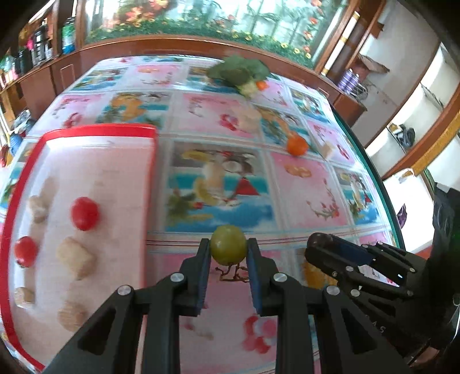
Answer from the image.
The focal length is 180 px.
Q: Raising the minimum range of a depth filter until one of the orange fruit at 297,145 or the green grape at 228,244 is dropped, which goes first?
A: The green grape.
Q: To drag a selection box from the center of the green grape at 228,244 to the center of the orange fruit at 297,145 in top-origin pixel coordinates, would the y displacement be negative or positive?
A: Negative.
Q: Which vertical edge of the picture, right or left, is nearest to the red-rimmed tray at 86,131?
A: Left.
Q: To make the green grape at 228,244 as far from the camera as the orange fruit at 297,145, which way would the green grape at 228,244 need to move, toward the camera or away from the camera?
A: Away from the camera.
